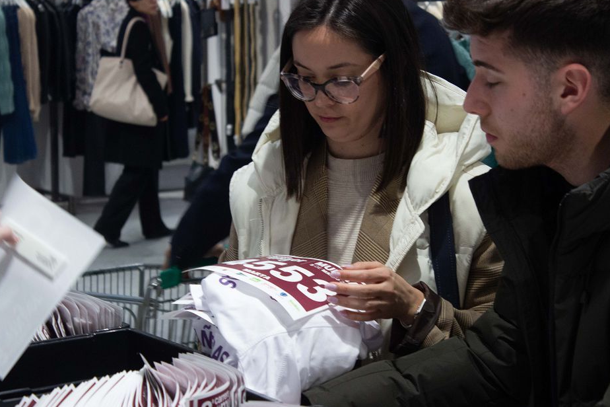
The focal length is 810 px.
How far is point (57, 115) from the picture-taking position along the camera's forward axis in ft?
25.8

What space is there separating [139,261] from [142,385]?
493 centimetres

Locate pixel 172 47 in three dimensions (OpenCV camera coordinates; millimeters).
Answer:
(-1181, -1393, 7233)

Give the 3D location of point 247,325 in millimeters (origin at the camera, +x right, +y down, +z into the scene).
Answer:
(-101, 213, 1421)

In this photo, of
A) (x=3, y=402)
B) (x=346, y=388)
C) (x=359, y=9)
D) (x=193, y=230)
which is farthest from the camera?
(x=193, y=230)

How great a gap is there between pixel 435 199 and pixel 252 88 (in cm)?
524

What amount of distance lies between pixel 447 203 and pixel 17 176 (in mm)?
900

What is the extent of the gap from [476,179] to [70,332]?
832mm

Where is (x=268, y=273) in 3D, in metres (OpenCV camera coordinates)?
(-0.07, 0.13, 1.50)

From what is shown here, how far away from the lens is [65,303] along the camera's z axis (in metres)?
1.53

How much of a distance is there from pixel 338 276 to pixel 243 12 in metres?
5.59

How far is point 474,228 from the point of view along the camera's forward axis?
68.3 inches

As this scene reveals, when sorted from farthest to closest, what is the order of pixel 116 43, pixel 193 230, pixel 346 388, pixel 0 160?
pixel 0 160 → pixel 116 43 → pixel 193 230 → pixel 346 388

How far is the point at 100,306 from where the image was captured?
1.51 metres

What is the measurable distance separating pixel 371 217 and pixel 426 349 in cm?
36

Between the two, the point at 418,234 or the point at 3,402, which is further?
the point at 418,234

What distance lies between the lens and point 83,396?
1205 mm

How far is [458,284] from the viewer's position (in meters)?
1.75

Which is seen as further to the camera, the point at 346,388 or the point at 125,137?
the point at 125,137

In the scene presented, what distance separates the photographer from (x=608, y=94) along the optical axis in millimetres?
1382

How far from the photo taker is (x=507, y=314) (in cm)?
159

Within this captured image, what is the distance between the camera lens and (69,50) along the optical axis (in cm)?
724

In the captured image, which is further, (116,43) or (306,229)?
(116,43)
